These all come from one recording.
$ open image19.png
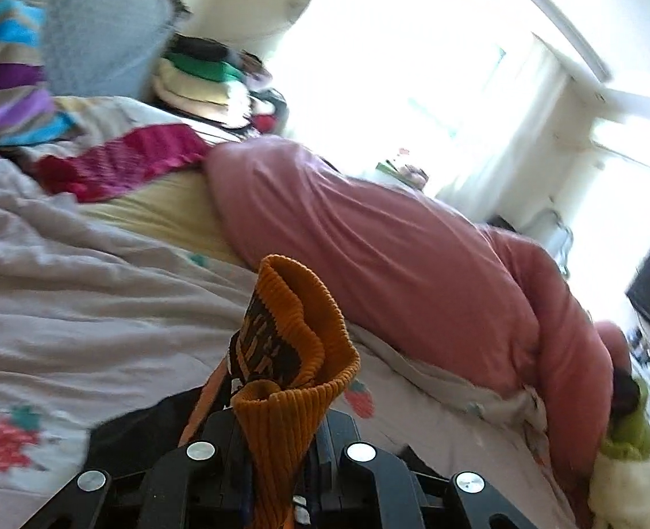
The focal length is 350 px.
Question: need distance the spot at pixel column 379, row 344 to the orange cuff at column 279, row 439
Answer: approximately 55.2 centimeters

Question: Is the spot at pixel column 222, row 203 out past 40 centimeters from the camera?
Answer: yep

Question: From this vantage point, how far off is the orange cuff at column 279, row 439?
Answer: approximately 7.2 centimeters

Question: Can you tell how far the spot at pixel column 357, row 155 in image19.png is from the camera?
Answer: approximately 286.2 centimeters

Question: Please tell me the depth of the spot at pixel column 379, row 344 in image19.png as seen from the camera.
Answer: approximately 60.4 centimeters

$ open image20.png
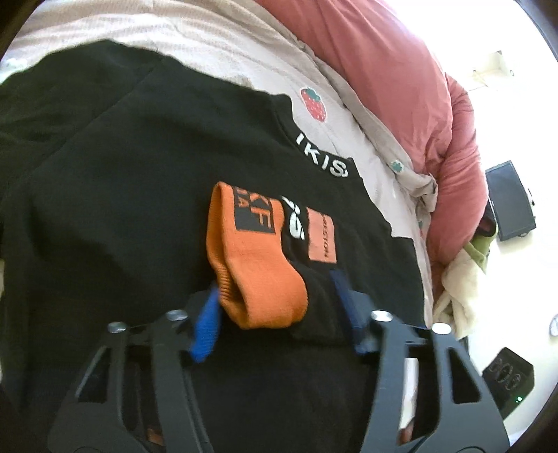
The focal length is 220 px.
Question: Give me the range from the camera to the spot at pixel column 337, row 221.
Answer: approximately 21.5 centimeters

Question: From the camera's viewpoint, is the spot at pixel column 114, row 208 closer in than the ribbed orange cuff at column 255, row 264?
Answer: yep

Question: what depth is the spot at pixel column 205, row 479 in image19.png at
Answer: approximately 6.6 centimeters

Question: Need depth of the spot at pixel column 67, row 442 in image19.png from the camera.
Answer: approximately 21.0 centimeters

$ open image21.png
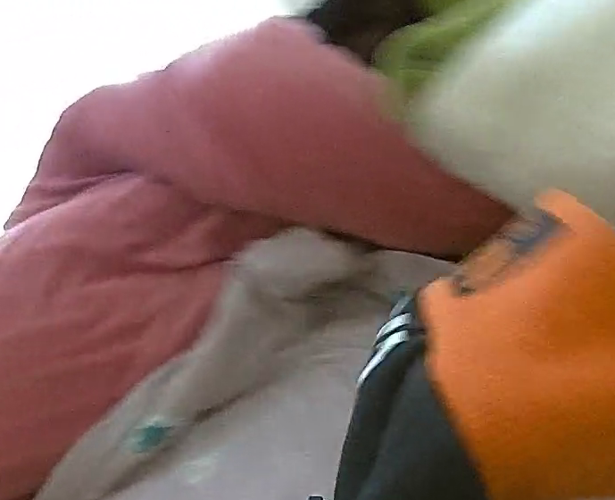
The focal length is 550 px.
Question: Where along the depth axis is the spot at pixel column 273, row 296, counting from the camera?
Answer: approximately 47.1 centimeters

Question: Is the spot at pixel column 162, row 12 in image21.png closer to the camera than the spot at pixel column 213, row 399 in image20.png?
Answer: nope

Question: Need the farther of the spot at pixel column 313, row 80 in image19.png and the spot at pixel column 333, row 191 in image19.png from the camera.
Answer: the spot at pixel column 313, row 80 in image19.png

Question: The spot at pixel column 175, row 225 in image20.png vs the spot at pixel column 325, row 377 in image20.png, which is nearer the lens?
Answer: the spot at pixel column 175, row 225 in image20.png

